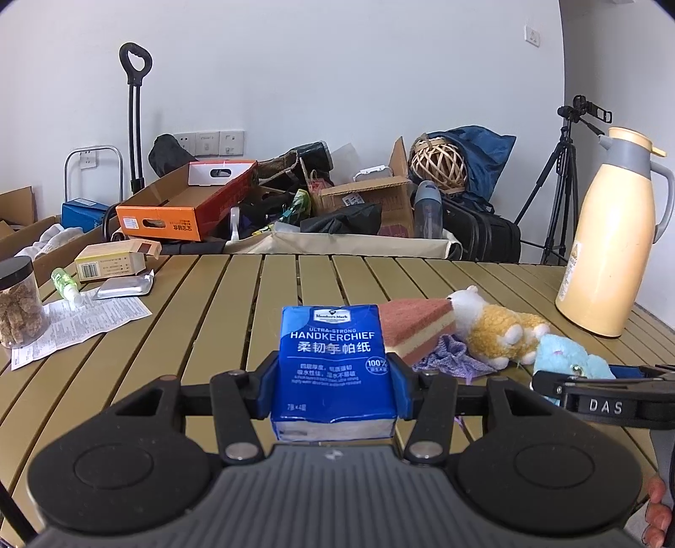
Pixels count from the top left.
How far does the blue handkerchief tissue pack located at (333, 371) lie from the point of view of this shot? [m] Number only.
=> 0.127
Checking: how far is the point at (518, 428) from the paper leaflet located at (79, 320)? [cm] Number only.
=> 45.1
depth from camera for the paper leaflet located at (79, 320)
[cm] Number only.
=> 30.7
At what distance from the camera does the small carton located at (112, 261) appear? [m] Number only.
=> 0.415
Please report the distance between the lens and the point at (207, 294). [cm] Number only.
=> 41.4
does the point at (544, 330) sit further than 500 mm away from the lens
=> no
